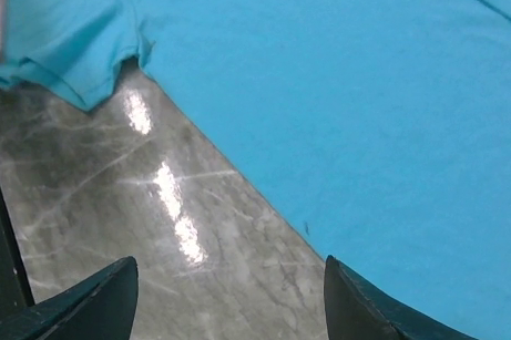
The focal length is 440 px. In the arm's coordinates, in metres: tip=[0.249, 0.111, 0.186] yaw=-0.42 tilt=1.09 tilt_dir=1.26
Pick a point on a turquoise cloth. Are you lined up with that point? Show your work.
Turquoise cloth: at (379, 85)
Spot straight below the gripper: (288, 289)
Gap right in the picture ≈ 0.073 m
Gap up in the picture ≈ 0.151 m
Picture right, in the arm's axes = (cos(yaw), sin(yaw)) = (cos(-0.42), sin(-0.42)) = (0.913, -0.408)
Picture up, in the arm's axes = (-sin(yaw), cos(yaw)) = (0.408, 0.913)
Move = gap right · picture right + gap up · picture up = 0.073 · (0.913, -0.408) + 0.151 · (0.408, 0.913) = (0.128, 0.108) m
Goal = tip + move = (0.249, 0.111) + (0.128, 0.108) = (0.377, 0.219) m
Length of the move = √(0.128² + 0.108²) = 0.167 m
Lined up (within 0.02 m)? 0.167 ≥ 0.02, so no
